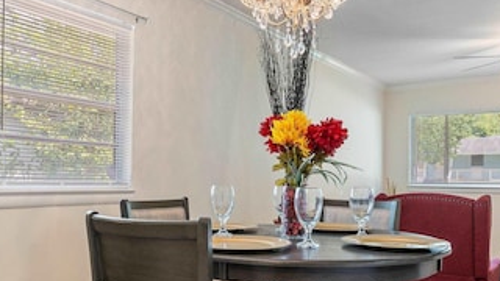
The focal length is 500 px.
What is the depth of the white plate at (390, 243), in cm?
177.8
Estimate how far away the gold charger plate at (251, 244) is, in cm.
166.9
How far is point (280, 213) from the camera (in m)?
2.010
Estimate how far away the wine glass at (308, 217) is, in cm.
179.4
